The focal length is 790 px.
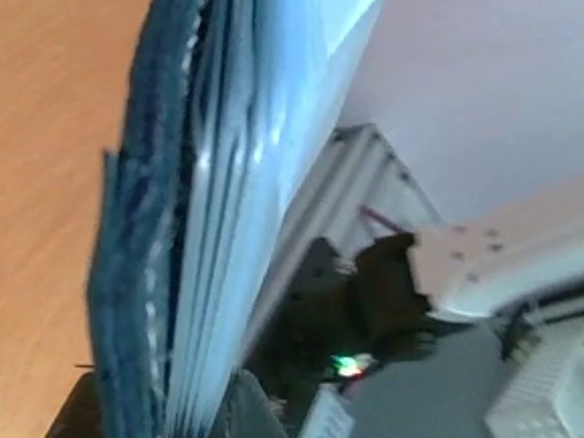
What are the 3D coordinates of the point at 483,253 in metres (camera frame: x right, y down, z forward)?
(0.124, 0.021, 0.555)

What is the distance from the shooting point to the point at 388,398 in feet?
2.507

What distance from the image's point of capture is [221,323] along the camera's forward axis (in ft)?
0.255

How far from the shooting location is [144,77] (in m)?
0.071

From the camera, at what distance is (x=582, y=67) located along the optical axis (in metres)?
0.819

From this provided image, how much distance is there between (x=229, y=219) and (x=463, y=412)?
818 millimetres

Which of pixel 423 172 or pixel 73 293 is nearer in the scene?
pixel 73 293

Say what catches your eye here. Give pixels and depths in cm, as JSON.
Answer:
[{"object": "holder", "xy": [197, 160], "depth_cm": 7.3}]

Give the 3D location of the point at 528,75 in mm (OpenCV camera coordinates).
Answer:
(237, -148, 841)

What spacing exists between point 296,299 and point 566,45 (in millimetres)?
378

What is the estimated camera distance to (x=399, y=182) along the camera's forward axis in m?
0.936

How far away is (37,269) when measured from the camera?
506 millimetres

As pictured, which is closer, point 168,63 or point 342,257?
point 168,63

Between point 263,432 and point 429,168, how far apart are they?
876 mm

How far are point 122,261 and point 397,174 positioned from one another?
88.1 cm

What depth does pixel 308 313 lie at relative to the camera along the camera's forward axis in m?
0.665

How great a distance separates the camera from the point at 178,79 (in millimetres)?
72

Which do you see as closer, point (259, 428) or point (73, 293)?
point (259, 428)
